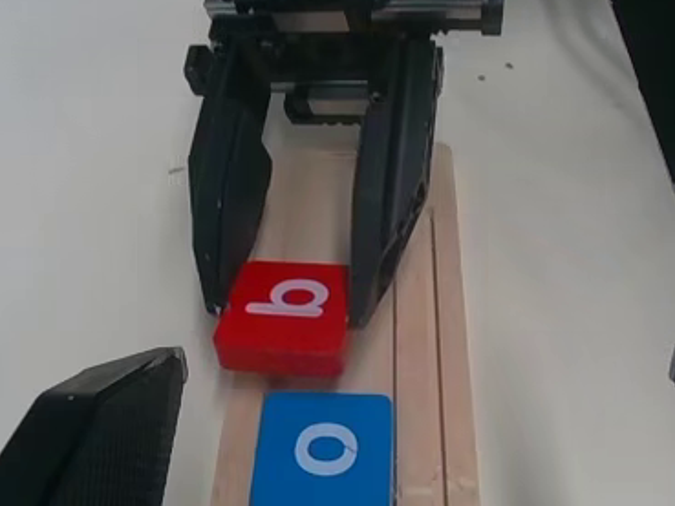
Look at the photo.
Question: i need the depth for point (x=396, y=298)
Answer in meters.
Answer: 0.195

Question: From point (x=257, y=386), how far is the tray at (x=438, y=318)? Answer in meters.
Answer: 0.051

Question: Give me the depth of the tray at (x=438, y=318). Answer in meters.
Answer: 0.191

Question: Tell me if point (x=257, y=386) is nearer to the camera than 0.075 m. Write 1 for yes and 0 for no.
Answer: 0

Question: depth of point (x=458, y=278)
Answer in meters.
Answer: 0.200

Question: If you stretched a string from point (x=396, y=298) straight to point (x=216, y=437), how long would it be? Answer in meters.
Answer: 0.059

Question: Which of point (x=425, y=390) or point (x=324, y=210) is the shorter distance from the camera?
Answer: point (x=425, y=390)

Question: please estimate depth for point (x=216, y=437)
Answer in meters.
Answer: 0.177

